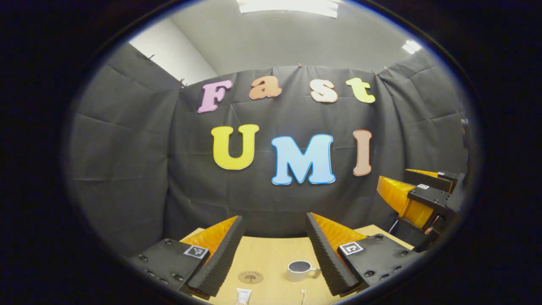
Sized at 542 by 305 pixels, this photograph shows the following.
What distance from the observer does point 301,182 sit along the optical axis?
2.844 feet

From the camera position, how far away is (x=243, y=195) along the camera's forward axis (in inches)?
34.85

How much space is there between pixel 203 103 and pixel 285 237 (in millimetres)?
1609

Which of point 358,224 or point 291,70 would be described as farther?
point 291,70

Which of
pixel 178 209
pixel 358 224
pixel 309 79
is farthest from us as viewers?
pixel 309 79

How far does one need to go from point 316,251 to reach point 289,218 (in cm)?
83.1

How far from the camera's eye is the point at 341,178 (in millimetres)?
841

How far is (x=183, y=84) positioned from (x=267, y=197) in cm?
227.4

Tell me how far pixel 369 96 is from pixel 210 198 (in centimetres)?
176.2

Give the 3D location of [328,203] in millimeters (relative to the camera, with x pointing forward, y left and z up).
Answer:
(814, -394, -382)

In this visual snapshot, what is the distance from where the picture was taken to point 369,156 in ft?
2.774

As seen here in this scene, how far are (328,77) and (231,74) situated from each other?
1.157 meters

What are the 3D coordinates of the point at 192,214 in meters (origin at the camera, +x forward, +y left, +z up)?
(0.860, 0.645, -0.555)

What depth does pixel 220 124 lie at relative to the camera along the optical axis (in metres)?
1.099

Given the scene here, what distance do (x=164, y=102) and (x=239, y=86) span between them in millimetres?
935

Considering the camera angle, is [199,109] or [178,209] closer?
[178,209]

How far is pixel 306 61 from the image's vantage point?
2369 millimetres

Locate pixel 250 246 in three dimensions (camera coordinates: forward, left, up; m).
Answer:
(0.567, 0.116, -0.572)

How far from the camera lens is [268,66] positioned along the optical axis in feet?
9.187

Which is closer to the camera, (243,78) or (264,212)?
(264,212)

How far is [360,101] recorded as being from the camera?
958 mm

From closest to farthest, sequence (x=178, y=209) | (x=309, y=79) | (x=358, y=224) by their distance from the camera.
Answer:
(x=358, y=224) → (x=178, y=209) → (x=309, y=79)

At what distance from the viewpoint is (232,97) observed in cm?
120.6
